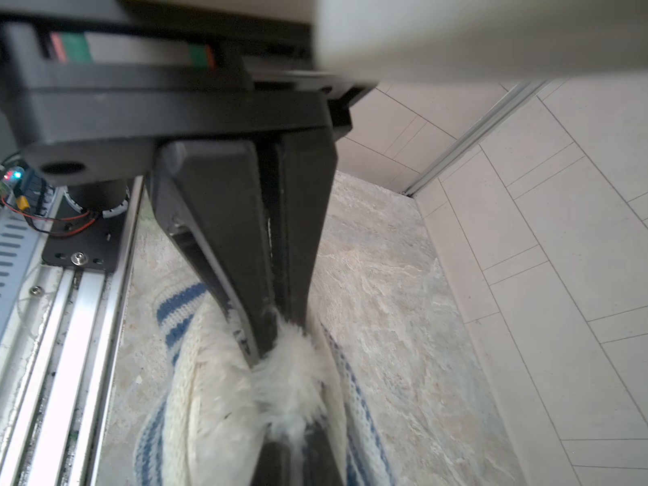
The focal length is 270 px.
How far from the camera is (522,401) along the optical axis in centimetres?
60.5

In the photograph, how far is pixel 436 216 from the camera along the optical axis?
846 mm

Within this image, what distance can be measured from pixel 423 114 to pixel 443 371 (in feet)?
1.833

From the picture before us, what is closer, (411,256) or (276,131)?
(276,131)

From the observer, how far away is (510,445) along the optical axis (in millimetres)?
577

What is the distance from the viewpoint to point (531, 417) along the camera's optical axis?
0.588 meters

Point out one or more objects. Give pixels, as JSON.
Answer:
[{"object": "striped shirt", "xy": [180, 302]}]

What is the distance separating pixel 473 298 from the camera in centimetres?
72.4

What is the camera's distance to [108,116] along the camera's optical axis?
47mm

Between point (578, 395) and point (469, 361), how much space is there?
0.170m

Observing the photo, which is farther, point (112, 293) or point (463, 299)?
point (463, 299)

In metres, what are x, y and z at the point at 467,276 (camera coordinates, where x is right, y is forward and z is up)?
(0.358, 0.746, -0.085)

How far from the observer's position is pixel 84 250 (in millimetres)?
292

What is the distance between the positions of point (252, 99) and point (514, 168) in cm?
80.1

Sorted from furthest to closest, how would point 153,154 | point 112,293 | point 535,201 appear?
point 535,201, point 112,293, point 153,154

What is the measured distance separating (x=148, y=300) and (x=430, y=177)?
80.6cm

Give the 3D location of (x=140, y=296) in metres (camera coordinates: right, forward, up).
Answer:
(-0.231, 0.312, -0.063)

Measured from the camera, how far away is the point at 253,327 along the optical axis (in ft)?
0.257
